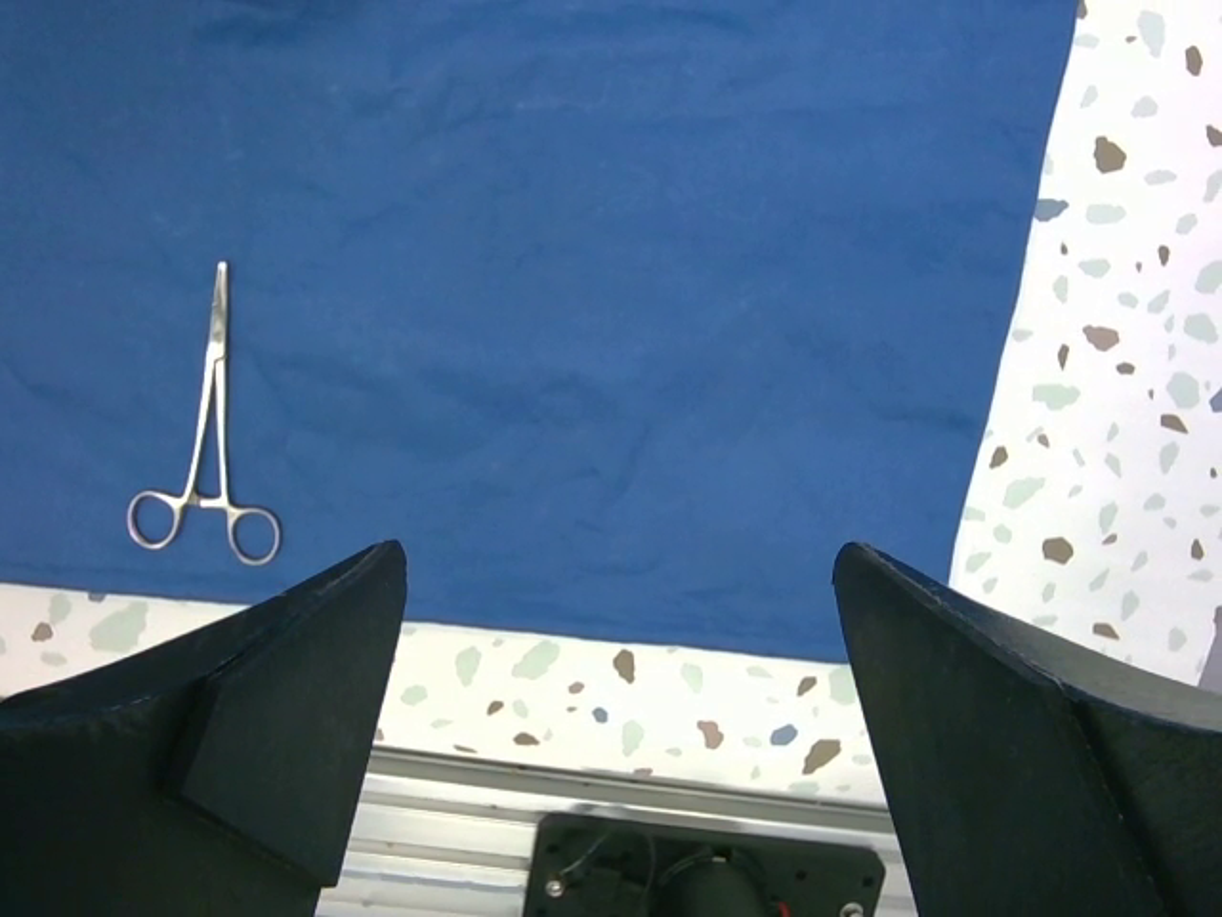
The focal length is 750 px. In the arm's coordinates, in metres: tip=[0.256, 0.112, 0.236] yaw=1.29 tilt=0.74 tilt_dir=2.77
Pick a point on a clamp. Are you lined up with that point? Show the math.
Clamp: pixel (216, 344)
Going straight down, the gripper lands at: (588, 444)
Error right in the picture ≈ -0.171 m
Error up in the picture ≈ 0.048 m
Picture right, in the arm's axes = (cos(yaw), sin(yaw)) = (cos(1.29), sin(1.29)) = (0.277, 0.961)
Picture up, in the arm's axes = (-sin(yaw), cos(yaw)) = (-0.961, 0.277)
Move = error right · picture right + error up · picture up = -0.171 · (0.277, 0.961) + 0.048 · (-0.961, 0.277) = (-0.093, -0.151) m
Goal = tip + move = (0.256, 0.112) + (-0.093, -0.151) = (0.163, -0.039) m
Distance to move = √((-0.093)² + (-0.151)²) = 0.177 m
Lined up (within 0.02 m)? 0.177 ≥ 0.02, so no
